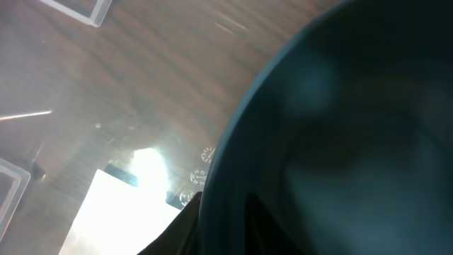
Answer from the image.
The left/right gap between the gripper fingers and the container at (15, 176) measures 13.0 cm to the left.
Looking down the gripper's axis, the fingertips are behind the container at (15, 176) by 4.3 cm.
